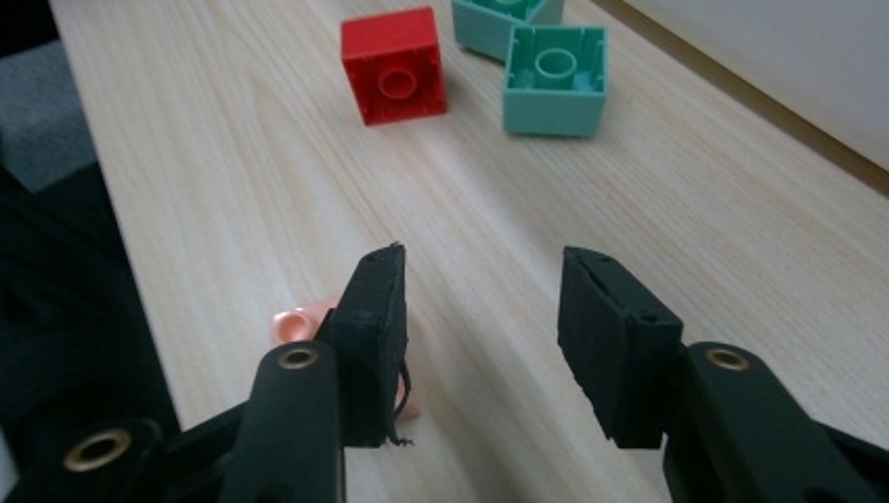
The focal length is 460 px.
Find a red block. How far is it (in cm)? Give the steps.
Position in the image: (395, 63)
Endpoints: (346, 75), (439, 59)
Apparent span = sqrt((439 - 346)**2 + (75 - 59)**2) = 94 px
Real span ~ 3.1 cm
Distance from the camera = focal length * real span / apparent span = 460 * 3.1 / 94 = 15.2 cm
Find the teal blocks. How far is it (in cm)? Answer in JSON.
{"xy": [556, 78], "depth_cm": 14.5}
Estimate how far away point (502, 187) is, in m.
0.153
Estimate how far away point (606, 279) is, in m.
0.083
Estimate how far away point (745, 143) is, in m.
0.151
